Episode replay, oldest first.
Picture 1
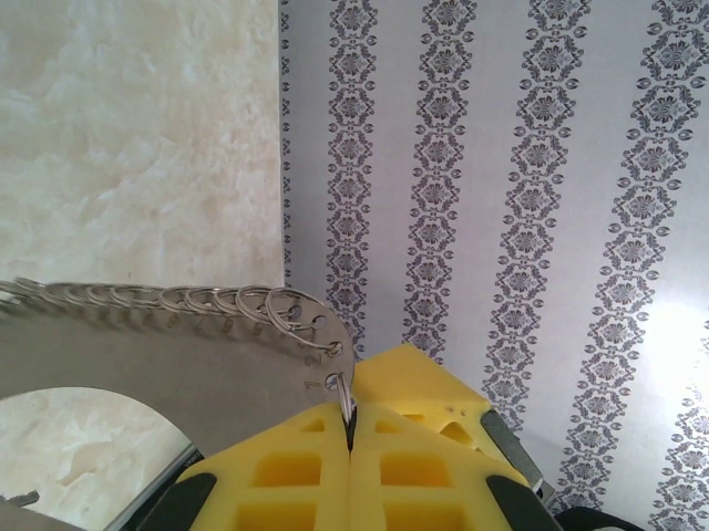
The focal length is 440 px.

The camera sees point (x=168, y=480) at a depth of 0.434m.
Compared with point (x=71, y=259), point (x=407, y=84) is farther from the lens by 0.302m.
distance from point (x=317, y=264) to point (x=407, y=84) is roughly 0.309m
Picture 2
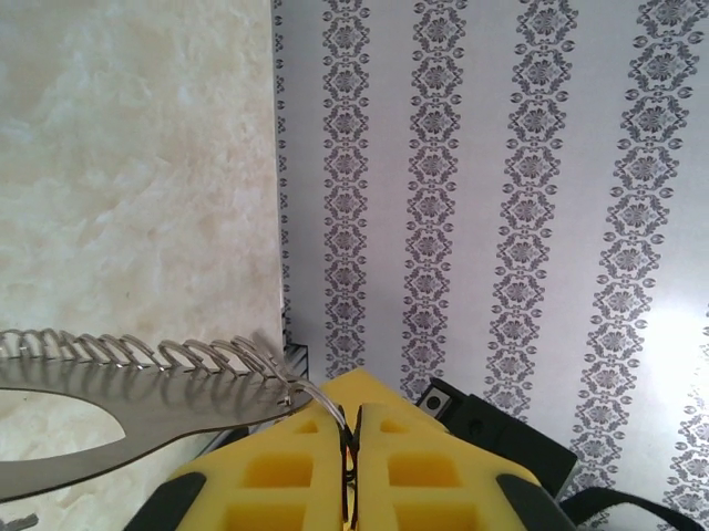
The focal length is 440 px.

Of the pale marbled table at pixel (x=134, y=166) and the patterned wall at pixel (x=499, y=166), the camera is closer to the pale marbled table.
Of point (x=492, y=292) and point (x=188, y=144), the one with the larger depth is point (x=492, y=292).
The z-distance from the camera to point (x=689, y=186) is 0.538m.
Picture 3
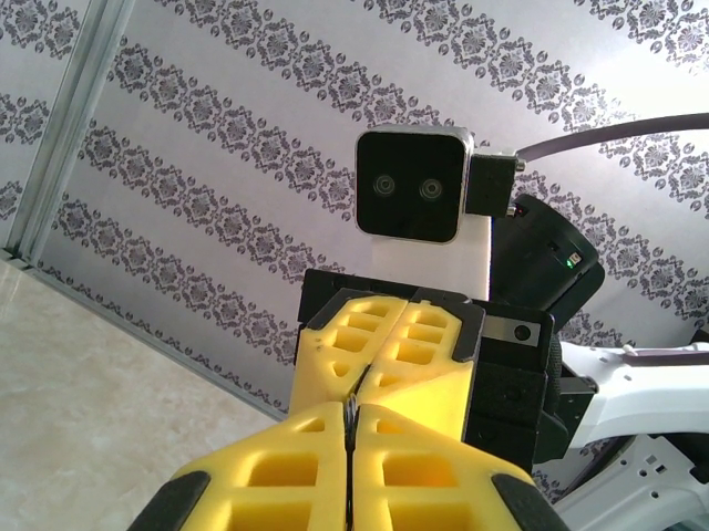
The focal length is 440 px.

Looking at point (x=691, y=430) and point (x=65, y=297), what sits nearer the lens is point (x=691, y=430).
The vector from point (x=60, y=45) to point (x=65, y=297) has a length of 0.360m.
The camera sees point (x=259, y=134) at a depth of 0.653m.
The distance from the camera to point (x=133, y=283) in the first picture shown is 0.369m.
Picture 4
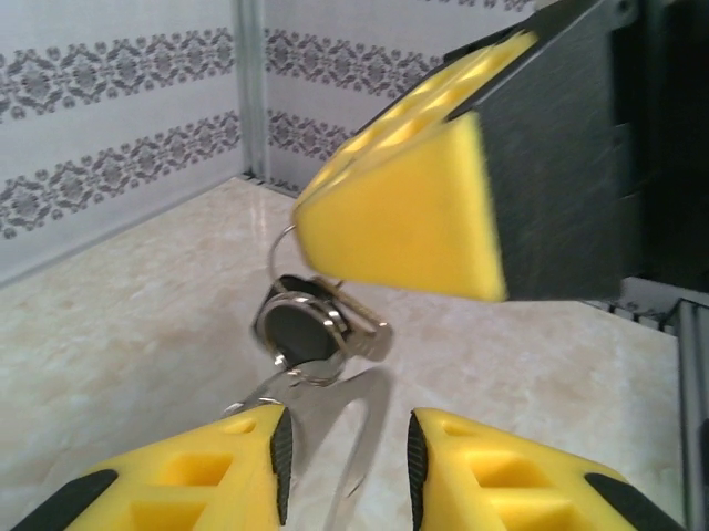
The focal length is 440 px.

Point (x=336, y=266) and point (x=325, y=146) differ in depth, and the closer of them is point (x=336, y=266).
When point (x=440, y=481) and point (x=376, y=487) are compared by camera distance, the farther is point (x=376, y=487).
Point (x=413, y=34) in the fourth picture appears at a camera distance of 0.599m.
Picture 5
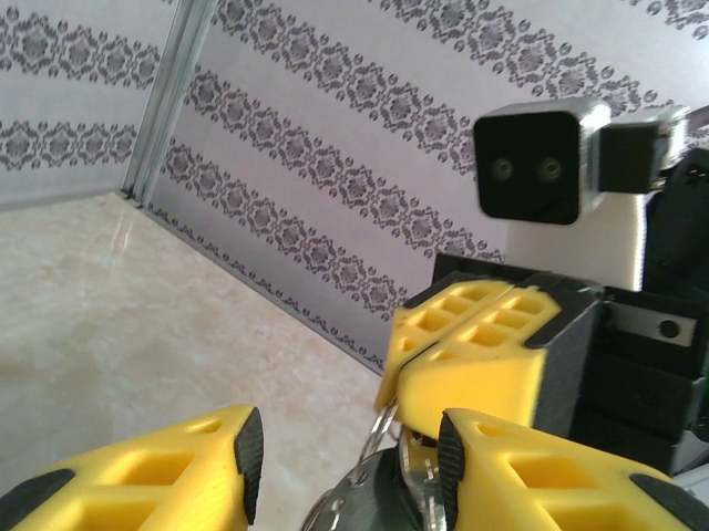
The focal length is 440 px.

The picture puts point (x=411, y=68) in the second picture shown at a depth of 0.607m.
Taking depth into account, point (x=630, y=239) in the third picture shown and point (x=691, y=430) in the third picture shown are 0.388m apart.
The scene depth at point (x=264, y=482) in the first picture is 0.071m.
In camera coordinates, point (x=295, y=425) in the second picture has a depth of 0.080m.
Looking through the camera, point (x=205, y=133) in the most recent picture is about 0.738m away.
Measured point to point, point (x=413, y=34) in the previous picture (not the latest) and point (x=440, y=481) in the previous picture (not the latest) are 0.645m apart.
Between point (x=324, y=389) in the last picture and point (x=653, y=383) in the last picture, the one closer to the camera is point (x=653, y=383) in the last picture.
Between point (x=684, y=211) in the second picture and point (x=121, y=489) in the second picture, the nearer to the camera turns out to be point (x=121, y=489) in the second picture.
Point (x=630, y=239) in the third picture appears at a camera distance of 0.632m.
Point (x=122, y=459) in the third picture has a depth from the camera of 0.473m.
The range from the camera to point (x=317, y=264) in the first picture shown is 0.727m.
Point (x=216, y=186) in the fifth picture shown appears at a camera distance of 0.761m.
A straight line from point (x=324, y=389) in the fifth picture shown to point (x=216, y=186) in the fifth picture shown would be 0.408m long.
